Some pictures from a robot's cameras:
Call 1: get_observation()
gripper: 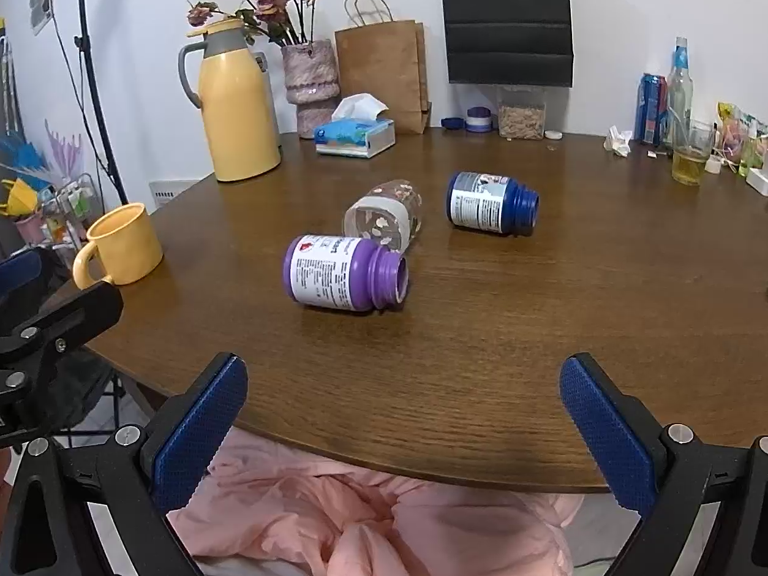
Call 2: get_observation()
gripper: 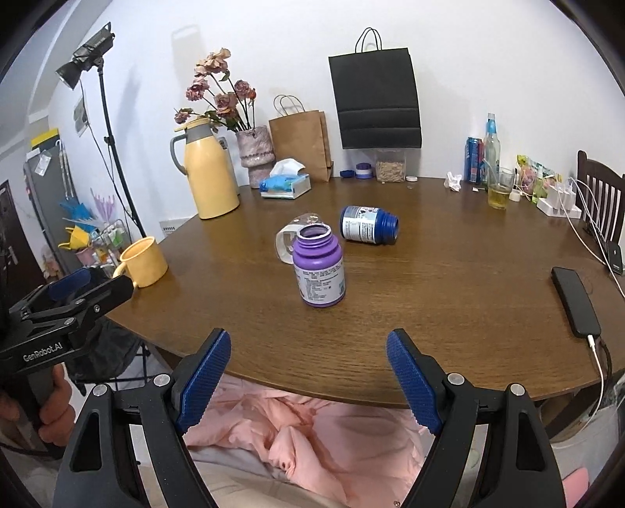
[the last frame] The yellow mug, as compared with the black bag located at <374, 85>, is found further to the left in the image.
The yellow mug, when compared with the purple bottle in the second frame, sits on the left.
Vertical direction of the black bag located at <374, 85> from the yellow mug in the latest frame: up
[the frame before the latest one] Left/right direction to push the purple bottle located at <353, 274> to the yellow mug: left.
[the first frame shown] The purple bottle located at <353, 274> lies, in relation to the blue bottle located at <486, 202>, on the left side of it in the image.
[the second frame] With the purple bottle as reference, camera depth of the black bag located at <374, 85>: farther.
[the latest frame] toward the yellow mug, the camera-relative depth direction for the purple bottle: farther
